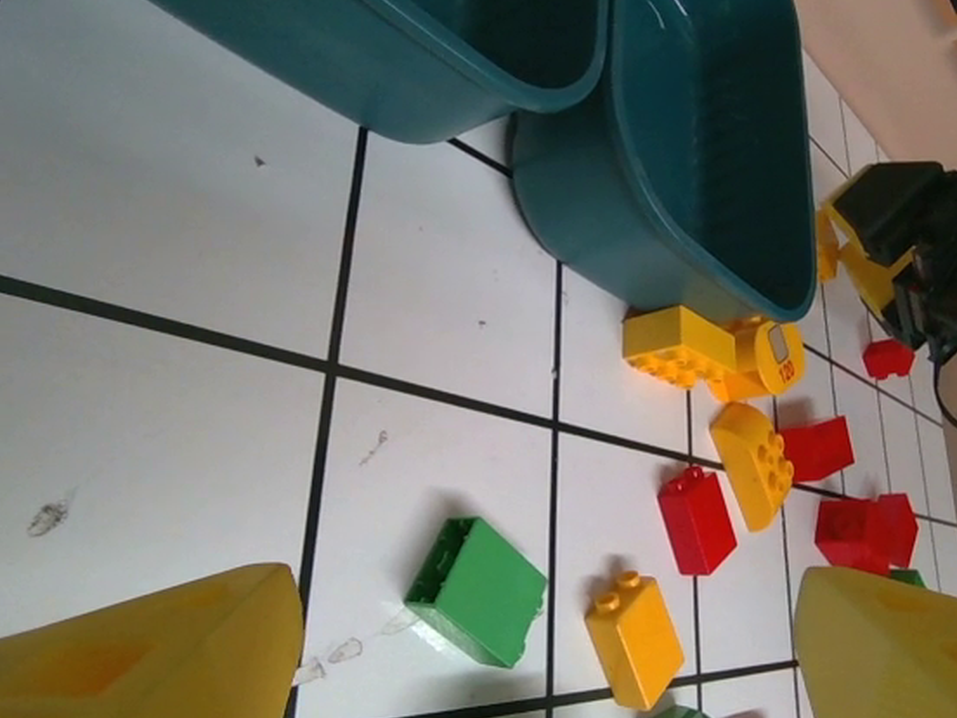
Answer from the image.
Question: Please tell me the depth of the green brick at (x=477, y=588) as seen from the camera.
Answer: 0.21 meters

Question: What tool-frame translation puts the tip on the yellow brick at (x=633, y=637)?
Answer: 0.03 meters right, then 0.14 meters down, then 0.11 meters forward

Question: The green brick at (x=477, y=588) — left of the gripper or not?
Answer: yes

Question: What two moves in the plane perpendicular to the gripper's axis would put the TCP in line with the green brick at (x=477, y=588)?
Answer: 0.02 meters left, then 0.09 meters down

